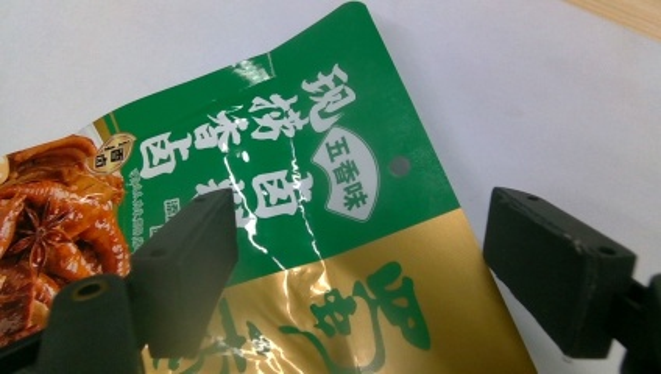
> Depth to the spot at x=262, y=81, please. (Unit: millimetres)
153
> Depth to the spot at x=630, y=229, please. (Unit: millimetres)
114
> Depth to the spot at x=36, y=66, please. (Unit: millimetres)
209
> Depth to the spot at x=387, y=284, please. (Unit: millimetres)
112
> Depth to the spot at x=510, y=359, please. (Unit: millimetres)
98
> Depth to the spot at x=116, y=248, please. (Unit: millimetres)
136
